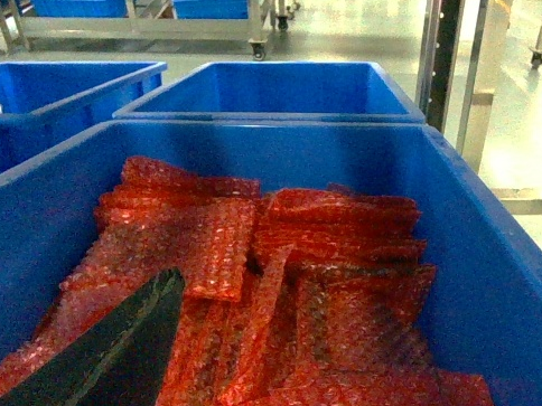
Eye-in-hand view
Relative to the camera, the large blue bin located at [26, 223] sits at a depth of 32.5 cm.
You point straight at the red bubble wrap located at [248, 383] after moving 4.9 cm left and 14.2 cm down.
Ignoring sideways offset, the red bubble wrap located at [248, 383] is ahead of the fingertips along the approach axis by 7.8 cm.
To reach the large blue bin located at [26, 223], the hand has to go left.
